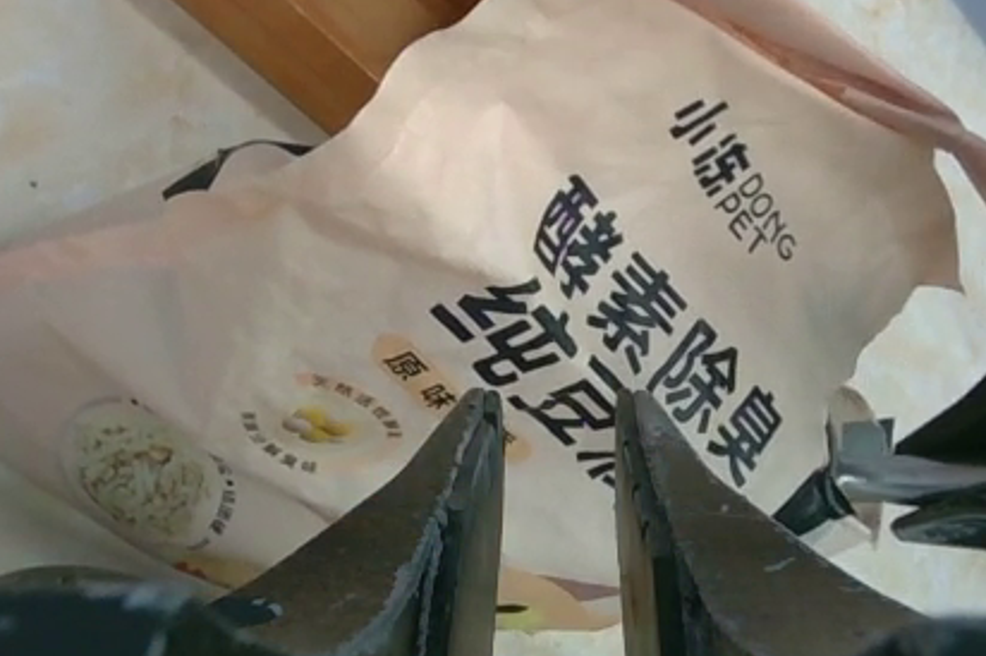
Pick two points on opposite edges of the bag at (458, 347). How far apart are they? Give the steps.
Physical size ≈ 25.8 cm
Endpoints: (106, 522), (943, 108)
Apparent size = √((943 - 106)² + (522 - 108)²) = 934 px
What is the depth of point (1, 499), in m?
0.310
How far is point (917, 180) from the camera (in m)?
0.263
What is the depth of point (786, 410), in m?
0.259
